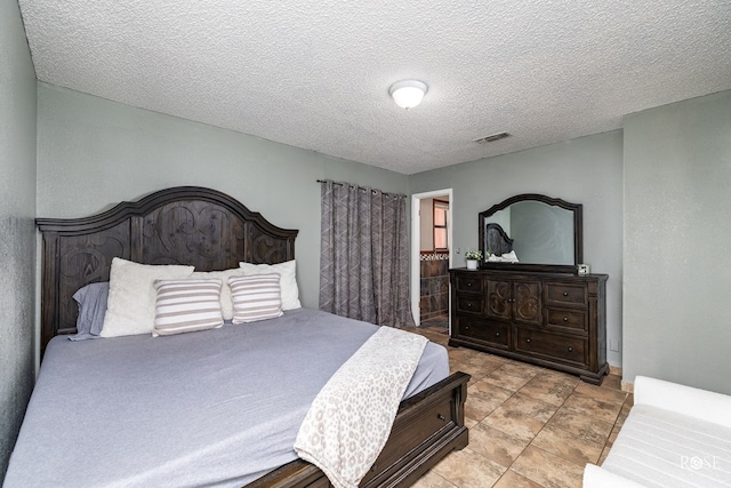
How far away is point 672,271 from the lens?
256 centimetres

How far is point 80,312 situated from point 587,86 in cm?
396

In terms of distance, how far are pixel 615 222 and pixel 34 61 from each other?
4.81 meters

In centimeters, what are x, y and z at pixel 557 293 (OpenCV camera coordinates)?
(192, 49, 319)

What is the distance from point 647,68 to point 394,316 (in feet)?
12.2

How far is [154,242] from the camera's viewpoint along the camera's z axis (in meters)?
2.65

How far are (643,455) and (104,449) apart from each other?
6.42ft

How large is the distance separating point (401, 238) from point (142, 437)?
4080 mm

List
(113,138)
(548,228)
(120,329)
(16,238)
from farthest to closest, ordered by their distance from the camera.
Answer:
(548,228), (113,138), (120,329), (16,238)

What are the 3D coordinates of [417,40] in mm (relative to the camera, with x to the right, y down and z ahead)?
(290, -1133, 1781)

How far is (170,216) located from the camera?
2.74m

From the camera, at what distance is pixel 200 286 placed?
2.36 m

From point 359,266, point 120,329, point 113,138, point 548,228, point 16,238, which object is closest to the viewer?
point 16,238

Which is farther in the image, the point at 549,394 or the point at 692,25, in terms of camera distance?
the point at 549,394

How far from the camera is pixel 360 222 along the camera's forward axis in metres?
4.32

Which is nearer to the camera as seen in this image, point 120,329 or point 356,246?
point 120,329

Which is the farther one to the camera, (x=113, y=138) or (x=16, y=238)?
(x=113, y=138)

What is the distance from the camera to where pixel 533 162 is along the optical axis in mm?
3740

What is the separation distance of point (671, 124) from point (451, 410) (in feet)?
9.30

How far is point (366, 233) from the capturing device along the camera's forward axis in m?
4.33

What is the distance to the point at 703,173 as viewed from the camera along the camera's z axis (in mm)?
2443

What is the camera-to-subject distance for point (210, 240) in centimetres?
295

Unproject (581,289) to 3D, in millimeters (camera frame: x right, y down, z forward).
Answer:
(2057, 434, 3037)
